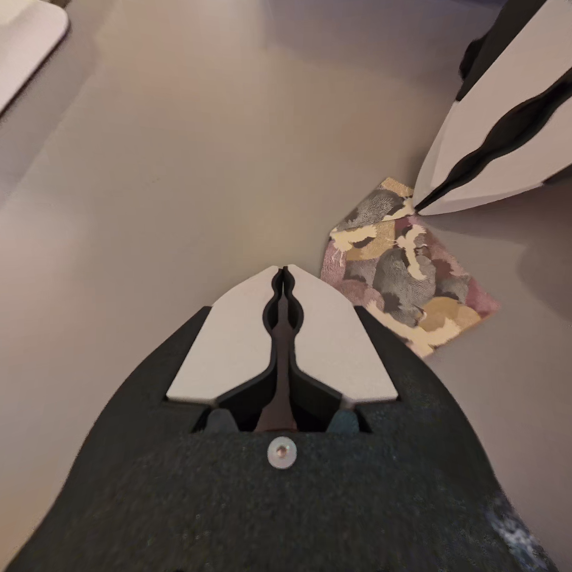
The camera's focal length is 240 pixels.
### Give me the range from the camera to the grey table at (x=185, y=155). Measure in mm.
192 millimetres

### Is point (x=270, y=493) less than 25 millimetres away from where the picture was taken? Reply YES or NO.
NO

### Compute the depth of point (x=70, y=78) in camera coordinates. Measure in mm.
221 millimetres

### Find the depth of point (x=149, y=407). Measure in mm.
61 millimetres

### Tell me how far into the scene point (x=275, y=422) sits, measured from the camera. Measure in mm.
146 millimetres

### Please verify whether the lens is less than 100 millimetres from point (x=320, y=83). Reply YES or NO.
NO

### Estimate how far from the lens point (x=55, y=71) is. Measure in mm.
225 millimetres

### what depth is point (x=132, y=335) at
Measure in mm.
166 millimetres

